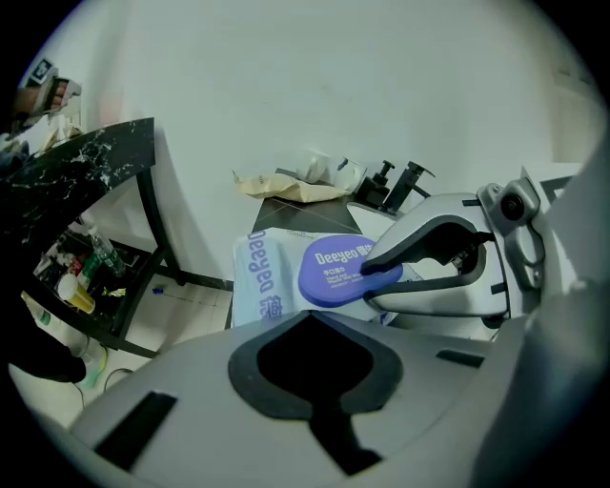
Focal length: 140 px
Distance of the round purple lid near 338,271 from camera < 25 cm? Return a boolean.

True

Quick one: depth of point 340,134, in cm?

~33.6 cm.

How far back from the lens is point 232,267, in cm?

~66.5 cm.

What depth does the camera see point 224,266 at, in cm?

~65.8 cm.

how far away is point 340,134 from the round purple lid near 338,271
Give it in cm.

~39.0 cm.

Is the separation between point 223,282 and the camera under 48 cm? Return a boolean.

False

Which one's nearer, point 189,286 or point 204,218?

Point 204,218.

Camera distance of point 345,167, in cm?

~34.9 cm.

